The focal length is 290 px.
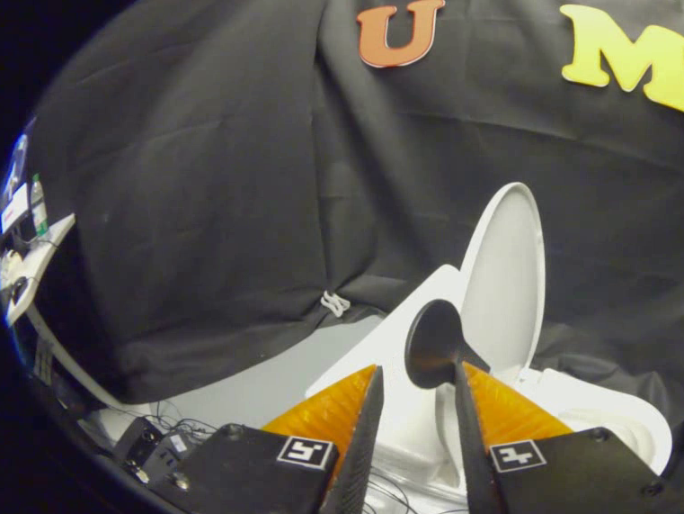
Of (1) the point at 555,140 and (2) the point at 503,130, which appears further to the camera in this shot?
(2) the point at 503,130

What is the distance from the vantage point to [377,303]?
127.6 cm

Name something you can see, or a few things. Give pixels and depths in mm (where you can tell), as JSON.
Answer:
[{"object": "white tank", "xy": [394, 350], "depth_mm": 340}, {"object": "white toilet lid", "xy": [508, 278]}, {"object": "black round-headed handle", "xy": [435, 346]}]

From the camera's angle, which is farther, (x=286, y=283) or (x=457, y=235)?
(x=286, y=283)

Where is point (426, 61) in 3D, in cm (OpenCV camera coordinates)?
(22.2, -77.5, 74.9)

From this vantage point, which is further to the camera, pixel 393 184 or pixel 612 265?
pixel 393 184

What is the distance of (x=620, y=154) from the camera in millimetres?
460

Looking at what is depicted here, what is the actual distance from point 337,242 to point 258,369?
71.4 centimetres

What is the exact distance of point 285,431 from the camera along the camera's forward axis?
85 mm

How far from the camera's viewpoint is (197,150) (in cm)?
82.9

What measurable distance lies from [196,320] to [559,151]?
57.02 inches

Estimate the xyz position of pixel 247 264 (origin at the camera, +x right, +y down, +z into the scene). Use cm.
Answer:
(-38.4, 3.2, 112.0)

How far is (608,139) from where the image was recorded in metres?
0.467

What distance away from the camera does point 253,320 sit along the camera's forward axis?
1.197 meters

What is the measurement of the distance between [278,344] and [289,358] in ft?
0.334

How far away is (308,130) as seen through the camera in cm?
104.7

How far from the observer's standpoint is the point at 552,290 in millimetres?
827

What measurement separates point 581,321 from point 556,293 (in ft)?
0.606
